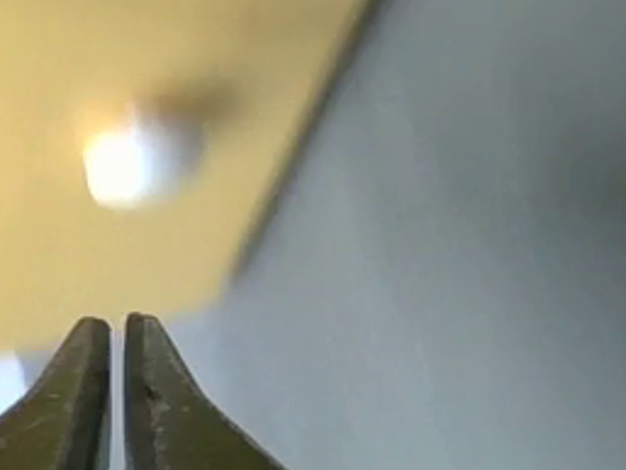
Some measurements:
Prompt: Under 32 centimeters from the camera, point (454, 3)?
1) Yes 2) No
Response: 1

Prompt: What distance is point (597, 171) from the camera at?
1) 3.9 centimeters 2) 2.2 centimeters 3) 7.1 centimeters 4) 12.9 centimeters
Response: 4

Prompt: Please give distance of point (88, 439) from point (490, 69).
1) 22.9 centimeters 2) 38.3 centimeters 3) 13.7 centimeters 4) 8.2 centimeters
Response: 4

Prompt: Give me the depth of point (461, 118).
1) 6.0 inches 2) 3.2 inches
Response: 1

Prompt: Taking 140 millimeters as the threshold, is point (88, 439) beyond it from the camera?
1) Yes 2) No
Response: 2

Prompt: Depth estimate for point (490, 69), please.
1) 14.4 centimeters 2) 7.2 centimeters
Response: 1

